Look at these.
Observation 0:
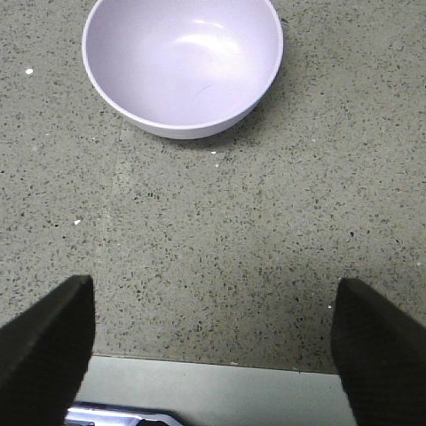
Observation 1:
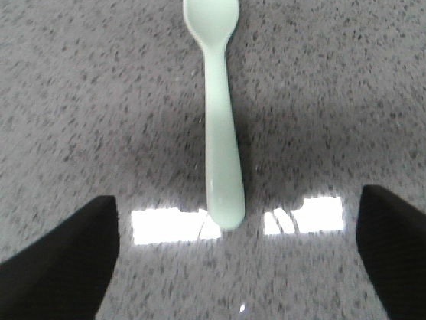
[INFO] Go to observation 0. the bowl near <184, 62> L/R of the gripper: left
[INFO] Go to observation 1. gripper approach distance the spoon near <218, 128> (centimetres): 10.0
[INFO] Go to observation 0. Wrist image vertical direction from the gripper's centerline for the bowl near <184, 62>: up
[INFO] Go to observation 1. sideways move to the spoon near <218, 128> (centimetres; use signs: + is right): -0.9
